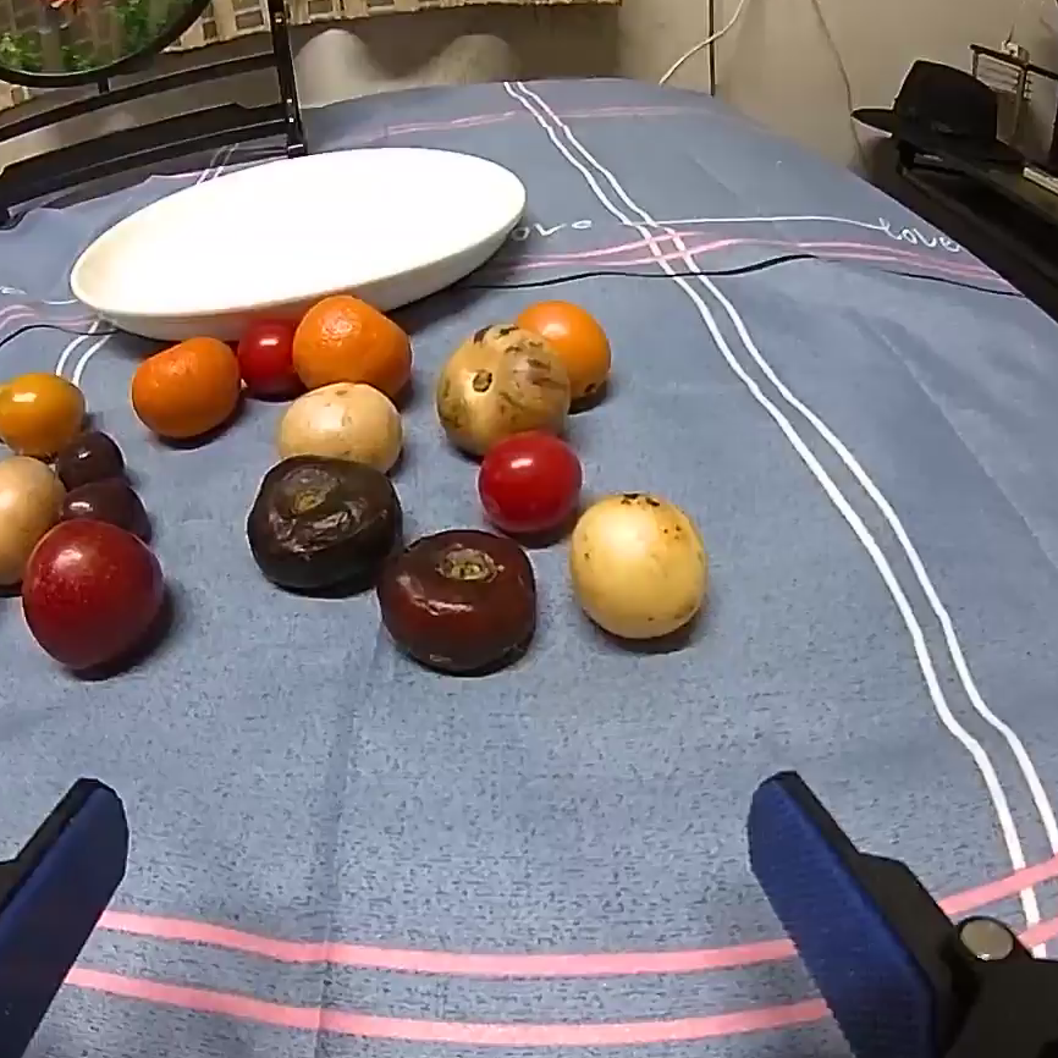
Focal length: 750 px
**Question:** Would a 1.9 inches slot accommodate the tomato at column 527, row 480 widthwise? Answer yes or no.
**Answer:** Yes.

**Question:** narrower than 1 inch, the dark fruit at column 459, row 595? Answer yes or no.
**Answer:** No.

**Question:** Which is the closer of the two, the orange at column 343, row 342 or the dark fruit at column 459, row 595?
**Answer:** The dark fruit.

